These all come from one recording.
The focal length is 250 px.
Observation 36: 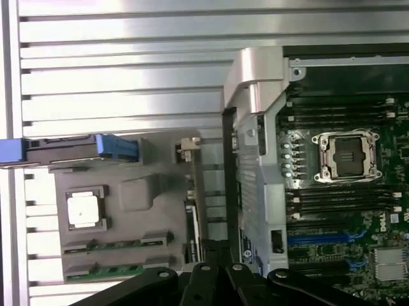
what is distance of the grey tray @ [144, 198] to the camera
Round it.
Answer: 9 inches.
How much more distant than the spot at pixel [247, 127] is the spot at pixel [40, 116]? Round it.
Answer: Approximately 4 inches.
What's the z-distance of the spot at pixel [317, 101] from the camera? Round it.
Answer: That's 14 inches.
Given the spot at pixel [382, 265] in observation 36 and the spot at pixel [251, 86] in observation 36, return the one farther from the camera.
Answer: Probably the spot at pixel [382, 265] in observation 36.
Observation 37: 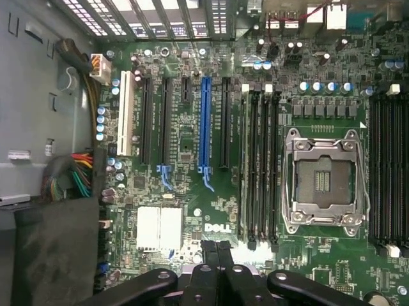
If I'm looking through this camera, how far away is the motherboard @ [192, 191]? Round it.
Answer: 10 inches or so.
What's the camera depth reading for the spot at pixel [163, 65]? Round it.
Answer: Somewhere near 10 inches.
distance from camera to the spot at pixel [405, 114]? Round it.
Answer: That's 9 inches.
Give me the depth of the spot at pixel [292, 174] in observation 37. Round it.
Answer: 10 inches or so.
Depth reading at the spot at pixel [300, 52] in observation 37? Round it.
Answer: It's 10 inches away.
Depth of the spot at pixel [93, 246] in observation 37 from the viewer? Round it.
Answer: About 9 inches from the camera.
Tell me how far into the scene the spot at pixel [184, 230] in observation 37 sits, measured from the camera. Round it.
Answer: The camera is 10 inches from the spot at pixel [184, 230] in observation 37.
